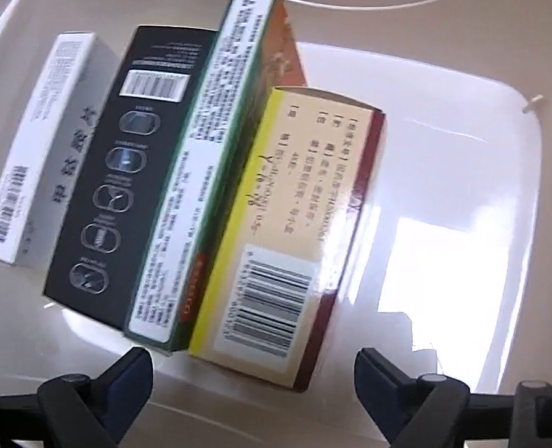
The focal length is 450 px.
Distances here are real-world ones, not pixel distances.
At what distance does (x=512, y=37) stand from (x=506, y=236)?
0.328ft

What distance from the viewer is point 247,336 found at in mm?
148

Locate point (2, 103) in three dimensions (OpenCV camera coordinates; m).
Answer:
(-0.130, -0.059, 0.186)

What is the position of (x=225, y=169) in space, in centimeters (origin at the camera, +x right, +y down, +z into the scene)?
(-1.7, -1.9, 15.4)

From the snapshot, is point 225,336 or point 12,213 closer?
point 225,336

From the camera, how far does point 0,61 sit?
0.590 ft

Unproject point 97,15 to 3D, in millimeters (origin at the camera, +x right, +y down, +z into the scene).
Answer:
(-96, -115, 217)

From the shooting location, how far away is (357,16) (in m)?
0.223

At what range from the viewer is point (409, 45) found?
229 mm

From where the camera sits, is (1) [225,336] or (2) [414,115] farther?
(2) [414,115]

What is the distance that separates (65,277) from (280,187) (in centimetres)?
8.9

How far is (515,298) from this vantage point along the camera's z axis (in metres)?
0.202

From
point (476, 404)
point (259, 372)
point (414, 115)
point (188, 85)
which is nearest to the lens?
point (476, 404)

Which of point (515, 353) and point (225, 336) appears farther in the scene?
point (515, 353)

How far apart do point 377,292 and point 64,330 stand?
0.558 ft

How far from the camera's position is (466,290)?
0.682 ft

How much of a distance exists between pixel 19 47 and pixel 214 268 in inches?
5.86

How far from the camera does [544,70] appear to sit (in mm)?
195

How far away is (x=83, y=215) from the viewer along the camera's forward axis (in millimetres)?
167

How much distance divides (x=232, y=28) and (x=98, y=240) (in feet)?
0.316

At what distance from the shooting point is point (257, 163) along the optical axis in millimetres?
162

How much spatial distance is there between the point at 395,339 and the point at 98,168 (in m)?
0.153

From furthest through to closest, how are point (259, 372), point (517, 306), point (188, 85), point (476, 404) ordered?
point (517, 306), point (188, 85), point (259, 372), point (476, 404)
